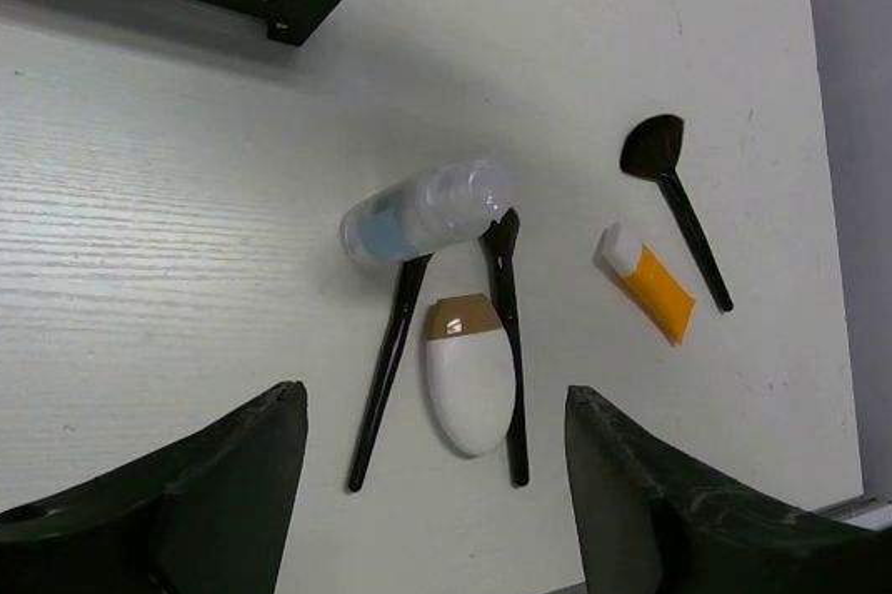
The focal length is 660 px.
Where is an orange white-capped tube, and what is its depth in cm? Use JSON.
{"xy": [671, 306], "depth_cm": 53.3}
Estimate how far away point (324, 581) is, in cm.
35.4
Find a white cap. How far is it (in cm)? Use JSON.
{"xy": [622, 247], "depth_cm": 49.8}
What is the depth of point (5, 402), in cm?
27.9
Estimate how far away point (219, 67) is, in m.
0.348
